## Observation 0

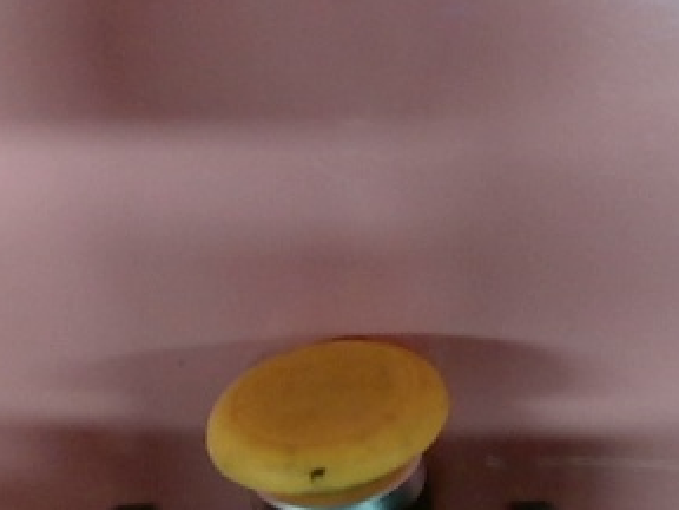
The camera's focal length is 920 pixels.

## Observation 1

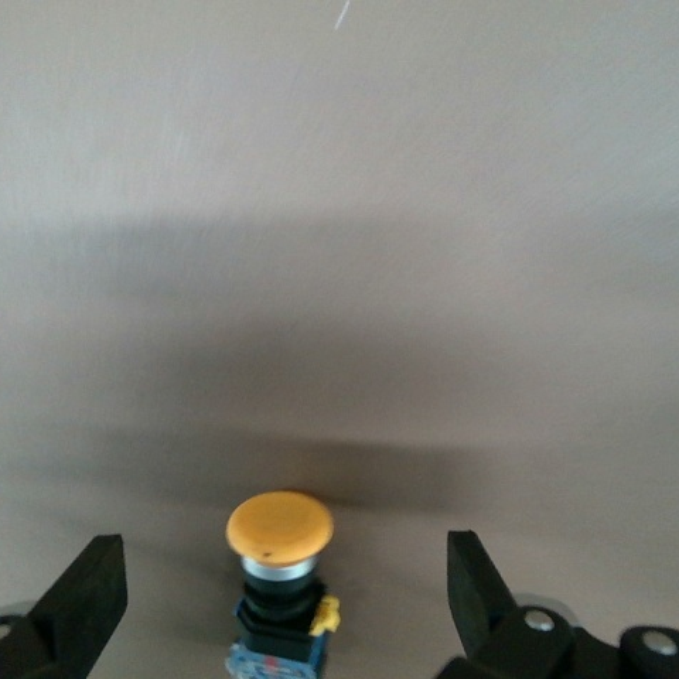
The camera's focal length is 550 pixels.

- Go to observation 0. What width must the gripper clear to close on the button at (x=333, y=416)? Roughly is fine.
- ~41 millimeters
